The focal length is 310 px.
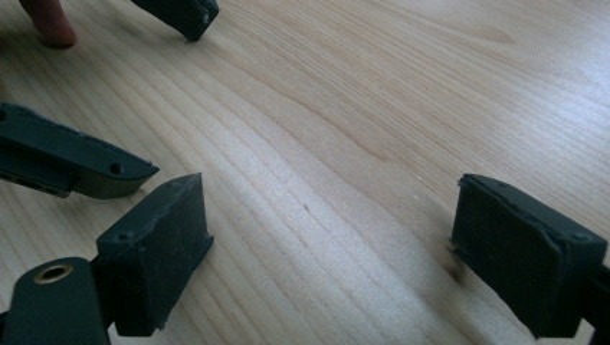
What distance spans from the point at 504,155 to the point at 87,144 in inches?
5.37

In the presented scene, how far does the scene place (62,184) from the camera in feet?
0.270

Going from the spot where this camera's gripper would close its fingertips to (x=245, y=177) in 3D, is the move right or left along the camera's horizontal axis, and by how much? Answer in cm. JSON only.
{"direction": "left", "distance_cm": 3.0}

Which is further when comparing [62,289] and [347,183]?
[347,183]

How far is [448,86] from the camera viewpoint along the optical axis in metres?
0.132

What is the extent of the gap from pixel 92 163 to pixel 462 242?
10.7 centimetres

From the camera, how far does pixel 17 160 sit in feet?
0.254

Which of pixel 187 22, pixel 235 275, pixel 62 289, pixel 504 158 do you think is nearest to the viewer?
pixel 62 289

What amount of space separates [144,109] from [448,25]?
0.476ft

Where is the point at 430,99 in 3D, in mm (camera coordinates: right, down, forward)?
(52, -30, 129)

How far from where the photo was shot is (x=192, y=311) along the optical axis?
0.090 metres

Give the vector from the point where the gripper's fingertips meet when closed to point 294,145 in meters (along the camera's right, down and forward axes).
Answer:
(-0.013, -0.016, 0.005)

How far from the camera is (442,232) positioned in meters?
0.101

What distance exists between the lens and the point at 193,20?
13.6 centimetres

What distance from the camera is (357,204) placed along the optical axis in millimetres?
106

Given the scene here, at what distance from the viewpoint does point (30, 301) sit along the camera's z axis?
0.152 feet

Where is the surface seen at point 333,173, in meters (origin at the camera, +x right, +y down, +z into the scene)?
(0.010, 0.000, 0.112)

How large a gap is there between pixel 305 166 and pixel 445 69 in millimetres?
79

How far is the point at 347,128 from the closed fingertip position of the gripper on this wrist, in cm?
2.6

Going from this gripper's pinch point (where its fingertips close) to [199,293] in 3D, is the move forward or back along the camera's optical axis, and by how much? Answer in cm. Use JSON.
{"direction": "back", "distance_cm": 2.0}

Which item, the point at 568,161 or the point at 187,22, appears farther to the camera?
the point at 187,22

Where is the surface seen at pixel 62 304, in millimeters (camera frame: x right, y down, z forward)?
(-36, 19, 46)

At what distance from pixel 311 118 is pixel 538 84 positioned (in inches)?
3.93

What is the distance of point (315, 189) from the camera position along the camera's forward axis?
0.109 meters

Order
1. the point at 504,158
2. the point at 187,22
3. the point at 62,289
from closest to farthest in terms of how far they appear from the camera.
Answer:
the point at 62,289 → the point at 504,158 → the point at 187,22

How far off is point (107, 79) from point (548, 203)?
179mm
